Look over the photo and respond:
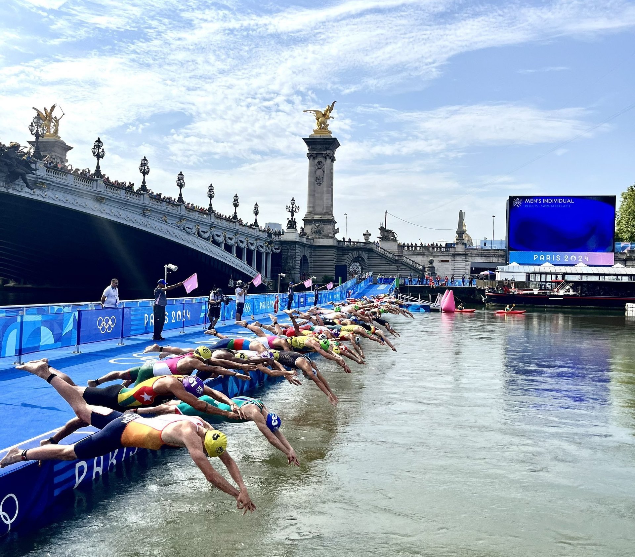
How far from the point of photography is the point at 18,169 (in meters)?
38.6

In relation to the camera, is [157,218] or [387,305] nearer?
[387,305]

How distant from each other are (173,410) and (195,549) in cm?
204

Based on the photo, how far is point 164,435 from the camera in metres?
7.31

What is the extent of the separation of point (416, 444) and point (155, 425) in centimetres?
627

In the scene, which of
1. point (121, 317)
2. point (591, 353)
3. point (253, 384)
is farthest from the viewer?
point (591, 353)

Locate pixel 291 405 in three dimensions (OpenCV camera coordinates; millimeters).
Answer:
(-678, 3279, 15406)

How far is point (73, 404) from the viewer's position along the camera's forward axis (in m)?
8.28

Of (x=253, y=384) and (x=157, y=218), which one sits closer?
(x=253, y=384)

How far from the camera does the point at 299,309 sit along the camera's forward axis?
133 feet

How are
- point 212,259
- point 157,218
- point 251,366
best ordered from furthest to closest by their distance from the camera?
point 212,259 → point 157,218 → point 251,366

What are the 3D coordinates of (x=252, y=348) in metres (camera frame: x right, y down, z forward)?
(-1.45, 1.57, 13.36)

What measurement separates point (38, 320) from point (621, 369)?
21.2m

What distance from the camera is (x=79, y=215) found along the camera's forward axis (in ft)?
155

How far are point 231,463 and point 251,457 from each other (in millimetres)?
3686

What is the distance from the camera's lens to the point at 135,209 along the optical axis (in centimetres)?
5066

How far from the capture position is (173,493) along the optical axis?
9.05 m

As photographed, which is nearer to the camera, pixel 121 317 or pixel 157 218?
pixel 121 317

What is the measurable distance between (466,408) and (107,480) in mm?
9470

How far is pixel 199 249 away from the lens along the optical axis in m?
59.0

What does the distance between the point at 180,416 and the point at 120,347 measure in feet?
42.1

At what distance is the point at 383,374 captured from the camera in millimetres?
20703

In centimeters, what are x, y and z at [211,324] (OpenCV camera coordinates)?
(-455, 197, 2566)
